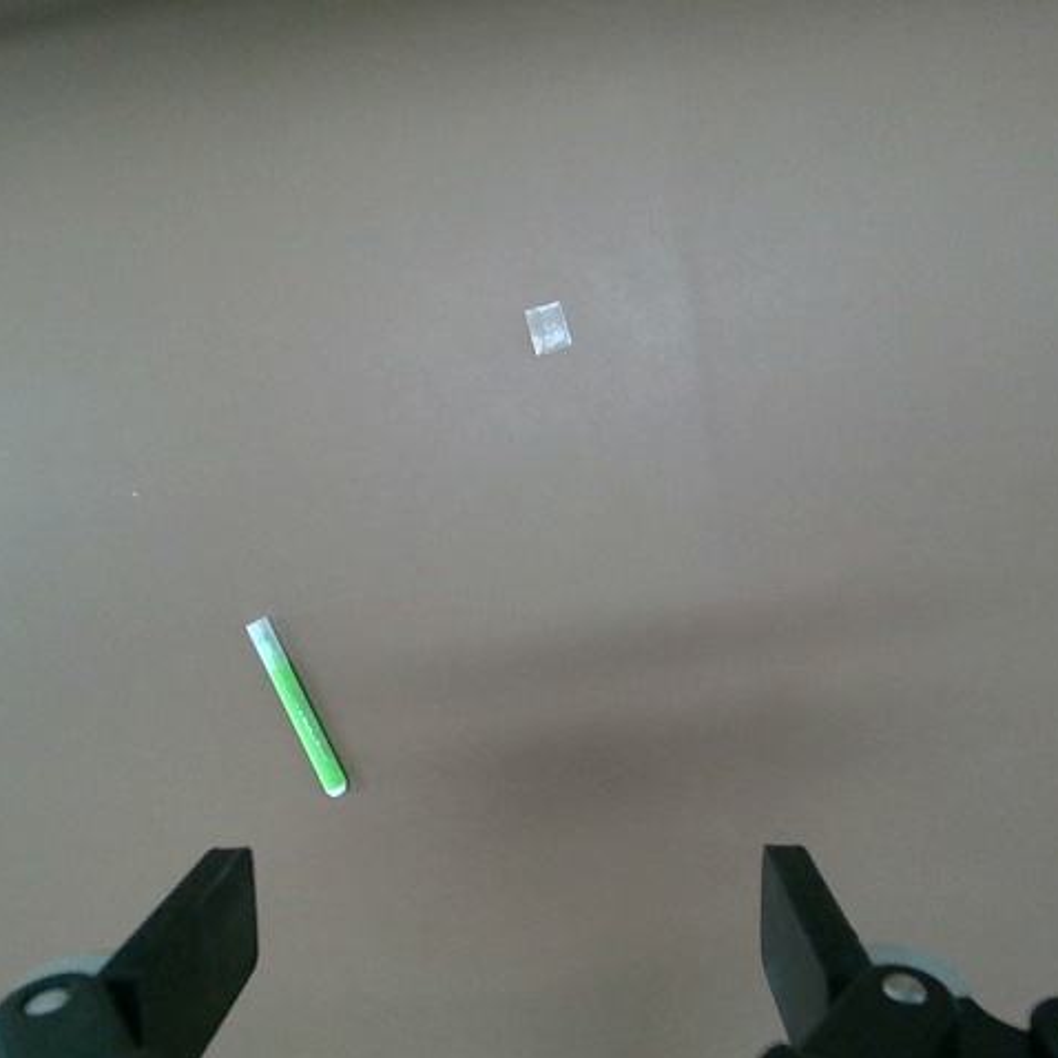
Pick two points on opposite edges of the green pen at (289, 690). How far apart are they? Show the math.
Physical size: about 13.3 cm
Edge pixels: (255, 621), (341, 793)
Size in pixels = sqrt((341 - 255)^2 + (793 - 621)^2) = 192 px
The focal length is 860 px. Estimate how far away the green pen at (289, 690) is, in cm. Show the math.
Distance = focal length * physical size / size in pixels = 860 * 13.3 / 192 = 59.6 cm
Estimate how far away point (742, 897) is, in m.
0.581
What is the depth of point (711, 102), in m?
0.526
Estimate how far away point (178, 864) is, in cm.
61.2
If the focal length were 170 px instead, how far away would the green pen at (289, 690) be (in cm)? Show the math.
Distance = focal length * physical size / size in pixels = 170 * 13.3 / 192 = 11.8 cm
